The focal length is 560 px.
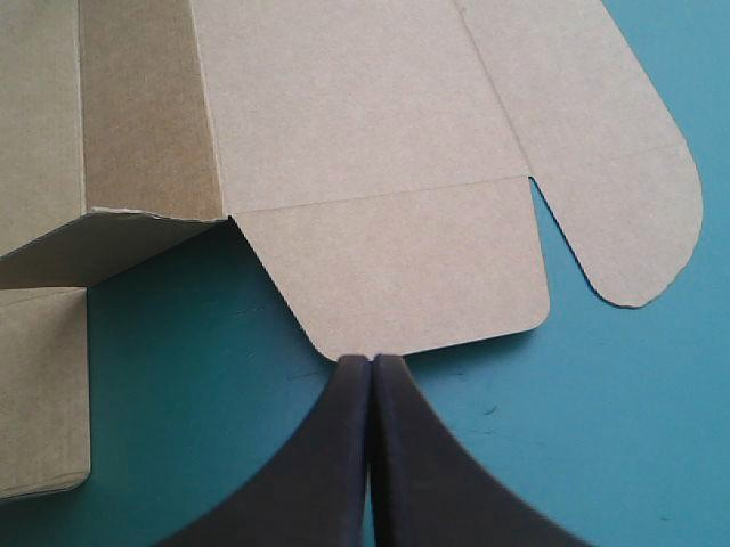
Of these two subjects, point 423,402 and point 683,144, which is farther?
point 683,144

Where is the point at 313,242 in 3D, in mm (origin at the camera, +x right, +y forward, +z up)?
(-30, 332, 3)

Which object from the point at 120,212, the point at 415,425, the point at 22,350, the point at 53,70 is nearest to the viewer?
the point at 415,425

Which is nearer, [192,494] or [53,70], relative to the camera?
[192,494]

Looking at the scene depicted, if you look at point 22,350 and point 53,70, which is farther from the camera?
point 53,70

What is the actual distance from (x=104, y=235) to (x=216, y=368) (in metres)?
0.092

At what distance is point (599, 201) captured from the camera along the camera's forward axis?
0.337 meters

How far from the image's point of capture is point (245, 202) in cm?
34.5

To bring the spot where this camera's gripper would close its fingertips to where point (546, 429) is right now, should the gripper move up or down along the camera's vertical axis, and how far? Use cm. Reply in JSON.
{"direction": "down", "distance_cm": 5.8}

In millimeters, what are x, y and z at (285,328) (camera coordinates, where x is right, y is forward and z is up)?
(-43, 310, -45)

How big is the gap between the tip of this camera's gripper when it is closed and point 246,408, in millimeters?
187

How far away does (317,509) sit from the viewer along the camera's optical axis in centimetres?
6.6

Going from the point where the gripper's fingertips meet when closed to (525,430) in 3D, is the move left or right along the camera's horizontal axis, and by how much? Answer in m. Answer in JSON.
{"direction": "right", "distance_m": 0.079}

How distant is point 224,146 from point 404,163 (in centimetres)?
11.7

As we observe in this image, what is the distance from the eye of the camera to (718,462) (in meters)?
0.272

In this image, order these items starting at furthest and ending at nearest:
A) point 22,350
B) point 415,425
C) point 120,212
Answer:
point 22,350 > point 120,212 > point 415,425

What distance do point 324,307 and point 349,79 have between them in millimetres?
166

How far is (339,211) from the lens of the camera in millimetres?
341

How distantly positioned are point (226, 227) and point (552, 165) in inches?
7.98

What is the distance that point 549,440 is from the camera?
280 mm

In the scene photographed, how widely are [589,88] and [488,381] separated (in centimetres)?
20.9

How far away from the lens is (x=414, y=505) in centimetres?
6.8

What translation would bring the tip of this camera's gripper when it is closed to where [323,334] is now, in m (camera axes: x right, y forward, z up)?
(-0.023, 0.182, -0.015)

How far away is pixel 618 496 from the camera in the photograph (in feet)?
0.877

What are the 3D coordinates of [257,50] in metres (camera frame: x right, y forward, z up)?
(-0.075, 0.400, 0.139)

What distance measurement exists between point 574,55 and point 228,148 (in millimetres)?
241

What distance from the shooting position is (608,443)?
27.8cm
